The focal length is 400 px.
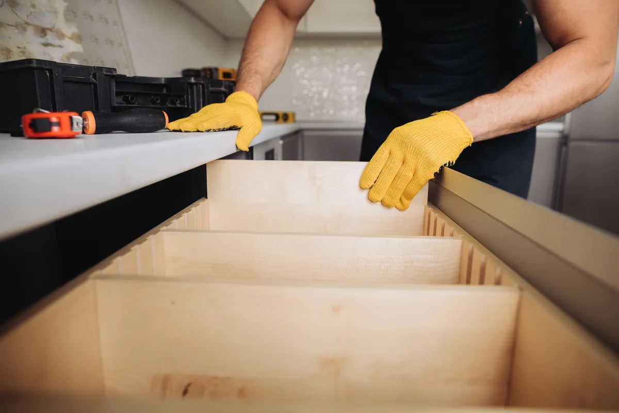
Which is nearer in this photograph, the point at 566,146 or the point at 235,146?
the point at 235,146

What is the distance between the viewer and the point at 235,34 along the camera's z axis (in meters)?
2.94

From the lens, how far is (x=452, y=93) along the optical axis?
1.32 metres

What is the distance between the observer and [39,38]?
1.05 m

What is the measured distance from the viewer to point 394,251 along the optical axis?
2.19 ft

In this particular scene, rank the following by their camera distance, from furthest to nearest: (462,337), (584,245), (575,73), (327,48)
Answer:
(327,48)
(575,73)
(462,337)
(584,245)

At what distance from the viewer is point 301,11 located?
1.43 m

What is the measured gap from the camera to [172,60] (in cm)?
202

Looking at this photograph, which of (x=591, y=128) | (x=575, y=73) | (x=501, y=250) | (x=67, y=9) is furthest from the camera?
(x=591, y=128)

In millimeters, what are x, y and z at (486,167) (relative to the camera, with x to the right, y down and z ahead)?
(556, -124, 1266)

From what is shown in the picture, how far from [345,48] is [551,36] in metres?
2.20

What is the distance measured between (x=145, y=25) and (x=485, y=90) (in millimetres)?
1384

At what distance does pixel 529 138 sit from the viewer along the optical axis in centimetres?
129

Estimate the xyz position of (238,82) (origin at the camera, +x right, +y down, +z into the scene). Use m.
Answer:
(-0.23, -0.40, 1.31)

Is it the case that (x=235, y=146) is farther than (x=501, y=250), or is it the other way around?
(x=235, y=146)

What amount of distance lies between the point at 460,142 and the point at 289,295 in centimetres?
61

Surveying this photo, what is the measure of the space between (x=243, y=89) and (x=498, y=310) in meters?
1.03

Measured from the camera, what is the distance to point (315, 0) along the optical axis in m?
2.70

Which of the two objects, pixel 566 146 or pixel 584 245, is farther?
pixel 566 146

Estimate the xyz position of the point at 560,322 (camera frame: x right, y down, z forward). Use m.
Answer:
(0.24, 0.11, 0.38)

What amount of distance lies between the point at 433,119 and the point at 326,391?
64 centimetres

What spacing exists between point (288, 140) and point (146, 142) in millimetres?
1714

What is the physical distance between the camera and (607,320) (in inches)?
14.8
